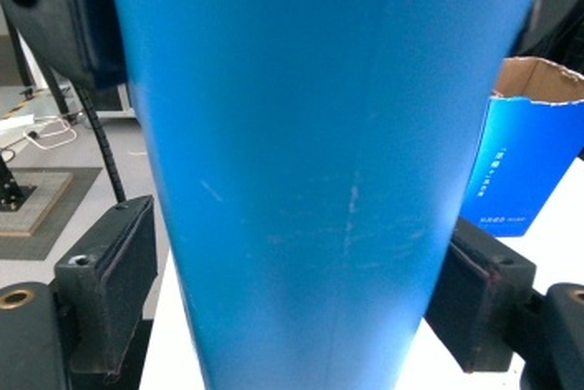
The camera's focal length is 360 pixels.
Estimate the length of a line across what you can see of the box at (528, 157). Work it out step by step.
Actual size ~ 17.7 cm
Edges: (506, 236), (555, 64)
Size in pixels = sqrt((555 - 506)**2 + (236 - 64)**2) = 179 px
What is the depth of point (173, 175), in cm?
4.9
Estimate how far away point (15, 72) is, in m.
2.899
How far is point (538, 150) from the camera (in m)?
0.322
